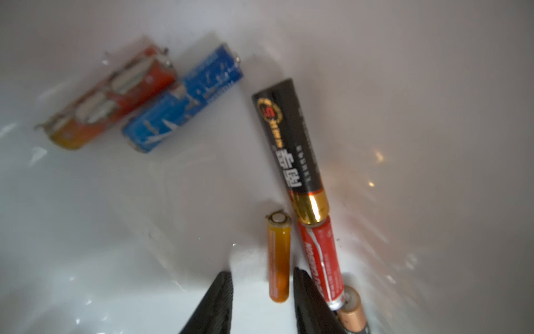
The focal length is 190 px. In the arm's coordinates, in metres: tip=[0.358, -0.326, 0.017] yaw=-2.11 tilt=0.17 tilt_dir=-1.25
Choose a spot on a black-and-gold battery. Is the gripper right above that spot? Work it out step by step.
Black-and-gold battery: pixel (291, 150)
Going straight down, the gripper lands at: (263, 279)
Offset right in the picture ~ 0.009 m
Offset up in the picture ~ 0.063 m
Picture right, in the arm's axes = (cos(yaw), sin(yaw)) = (cos(-2.11), sin(-2.11)) = (-0.513, -0.858)
Picture up, in the arm's axes = (-sin(yaw), cos(yaw)) = (0.858, -0.513)
Move = offset right * picture right + offset up * picture up = 0.009 * (-0.513, -0.858) + 0.063 * (0.858, -0.513) = (0.049, -0.040) m
New position = tip + move = (0.358, -0.326) + (0.049, -0.040) = (0.407, -0.366) m
Length of the move = sqrt(0.049**2 + (-0.040)**2) = 0.063 m
Lined up (within 0.02 m)? 0.063 >= 0.02, so no
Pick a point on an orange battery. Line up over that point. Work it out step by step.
Orange battery: pixel (279, 257)
Going straight down, the gripper lands at: (263, 279)
Offset right in the picture ~ 0.007 m
Offset up in the picture ~ 0.014 m
Picture right, in the arm's axes = (cos(yaw), sin(yaw)) = (cos(-2.11), sin(-2.11)) = (-0.513, -0.858)
Picture up, in the arm's axes = (-sin(yaw), cos(yaw)) = (0.858, -0.513)
Move = offset right * picture right + offset up * picture up = 0.007 * (-0.513, -0.858) + 0.014 * (0.858, -0.513) = (0.008, -0.013) m
New position = tip + move = (0.358, -0.326) + (0.008, -0.013) = (0.366, -0.339) m
Length of the move = sqrt(0.008**2 + (-0.013)**2) = 0.015 m
Lined up before moving (within 0.02 m)? 0.015 < 0.02, so yes
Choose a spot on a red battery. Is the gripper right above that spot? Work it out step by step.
Red battery: pixel (321, 260)
Going straight down, the gripper lands at: (263, 279)
Offset right in the picture ~ 0.025 m
Offset up in the picture ~ 0.016 m
Picture right, in the arm's axes = (cos(yaw), sin(yaw)) = (cos(-2.11), sin(-2.11)) = (-0.513, -0.858)
Picture up, in the arm's axes = (-sin(yaw), cos(yaw)) = (0.858, -0.513)
Move = offset right * picture right + offset up * picture up = 0.025 * (-0.513, -0.858) + 0.016 * (0.858, -0.513) = (0.001, -0.030) m
New position = tip + move = (0.358, -0.326) + (0.001, -0.030) = (0.359, -0.356) m
Length of the move = sqrt(0.001**2 + (-0.030)**2) = 0.030 m
Lined up (within 0.02 m)? 0.030 >= 0.02, so no
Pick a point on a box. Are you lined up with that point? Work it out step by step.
Box: pixel (404, 115)
Going straight down, the gripper lands at: (263, 279)
Offset right in the picture ~ 0.055 m
Offset up in the picture ~ 0.075 m
Picture right, in the arm's axes = (cos(yaw), sin(yaw)) = (cos(-2.11), sin(-2.11)) = (-0.513, -0.858)
Picture up, in the arm's axes = (-sin(yaw), cos(yaw)) = (0.858, -0.513)
Move = offset right * picture right + offset up * picture up = 0.055 * (-0.513, -0.858) + 0.075 * (0.858, -0.513) = (0.036, -0.086) m
New position = tip + move = (0.358, -0.326) + (0.036, -0.086) = (0.394, -0.412) m
Length of the move = sqrt(0.036**2 + (-0.086)**2) = 0.093 m
Lined up (within 0.02 m)? 0.093 >= 0.02, so no
